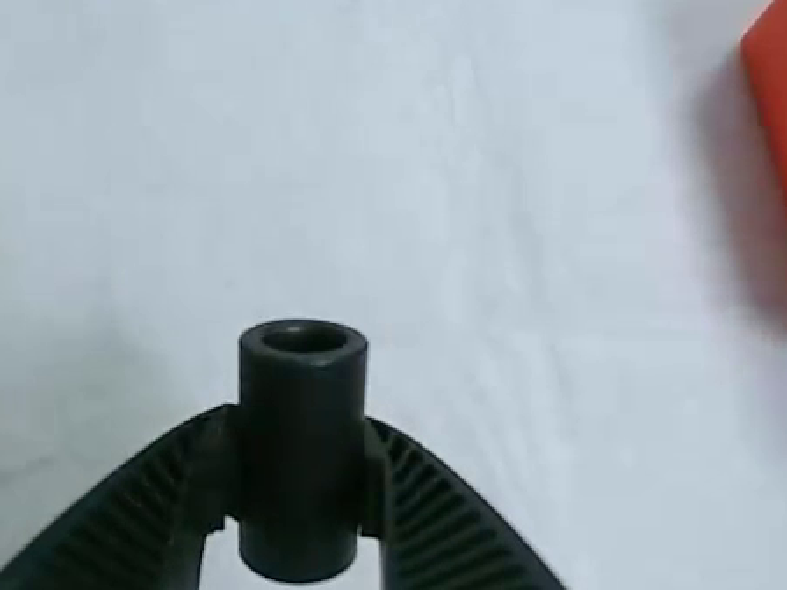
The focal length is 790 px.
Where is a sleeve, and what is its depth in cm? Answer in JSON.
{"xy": [299, 376], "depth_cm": 12.0}
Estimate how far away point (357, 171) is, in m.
0.223
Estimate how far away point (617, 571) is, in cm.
19.5
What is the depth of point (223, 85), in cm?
23.1
